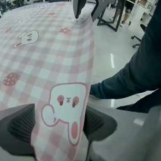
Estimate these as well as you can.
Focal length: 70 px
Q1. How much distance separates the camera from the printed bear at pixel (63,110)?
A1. 10.8 cm

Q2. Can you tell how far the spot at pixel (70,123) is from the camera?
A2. 10.3 cm

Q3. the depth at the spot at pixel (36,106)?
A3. 10.0 cm

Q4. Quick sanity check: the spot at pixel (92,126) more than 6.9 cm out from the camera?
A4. yep

